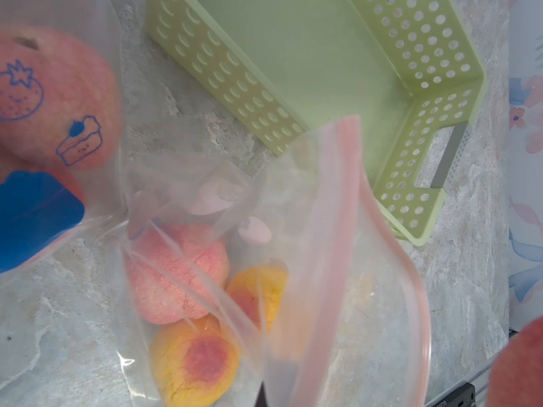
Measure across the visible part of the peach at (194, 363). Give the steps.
Actual size ~ 5.6 cm
Opposite edges: (177, 322), (211, 404)
Size in pixels = sqrt((211 - 177)**2 + (404 - 322)**2) = 89 px
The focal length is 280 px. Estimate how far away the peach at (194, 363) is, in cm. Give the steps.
Distance from the camera = focal length * actual size / size in pixels = 280 * 5.6 / 89 = 17.6 cm
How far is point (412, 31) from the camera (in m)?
0.31
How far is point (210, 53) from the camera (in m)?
0.18
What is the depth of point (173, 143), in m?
0.22
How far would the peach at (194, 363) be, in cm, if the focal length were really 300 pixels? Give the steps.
Distance from the camera = focal length * actual size / size in pixels = 300 * 5.6 / 89 = 18.9 cm
